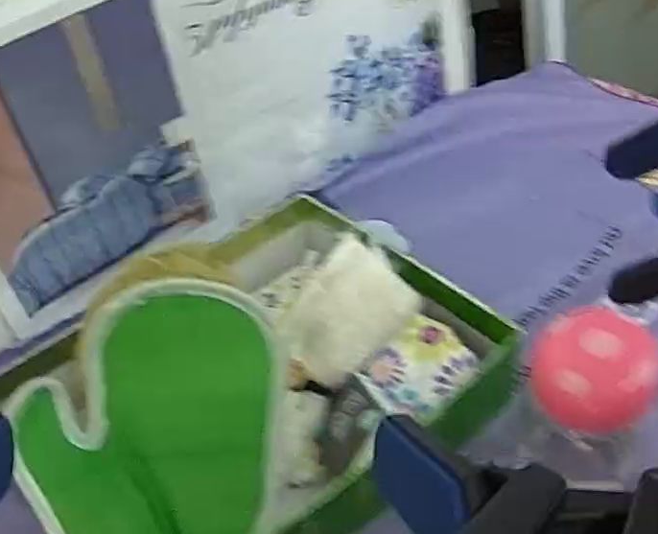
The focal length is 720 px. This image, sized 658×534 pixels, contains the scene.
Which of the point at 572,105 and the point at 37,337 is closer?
the point at 37,337

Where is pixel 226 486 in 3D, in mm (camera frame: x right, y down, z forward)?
(-51, 116, 361)

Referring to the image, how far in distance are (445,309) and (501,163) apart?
23.9cm

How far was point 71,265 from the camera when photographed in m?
0.530

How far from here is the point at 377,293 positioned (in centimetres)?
41.4

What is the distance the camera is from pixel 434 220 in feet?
1.980

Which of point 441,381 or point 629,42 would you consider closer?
point 441,381

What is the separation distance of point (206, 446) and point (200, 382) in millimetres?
35

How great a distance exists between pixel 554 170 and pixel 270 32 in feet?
0.939

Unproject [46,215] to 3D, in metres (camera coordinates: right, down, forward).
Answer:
(-0.207, -0.038, 0.497)

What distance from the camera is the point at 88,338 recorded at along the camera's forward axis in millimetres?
335

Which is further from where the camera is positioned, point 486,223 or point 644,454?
point 486,223

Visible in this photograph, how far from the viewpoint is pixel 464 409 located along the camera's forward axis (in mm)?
407

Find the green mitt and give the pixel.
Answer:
[179, 429]

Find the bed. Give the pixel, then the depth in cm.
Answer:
[514,188], 62.3 cm

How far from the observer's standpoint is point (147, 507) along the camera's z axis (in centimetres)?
35.2

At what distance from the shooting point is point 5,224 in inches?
18.85

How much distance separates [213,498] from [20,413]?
110mm

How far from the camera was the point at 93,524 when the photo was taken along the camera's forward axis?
0.325 metres
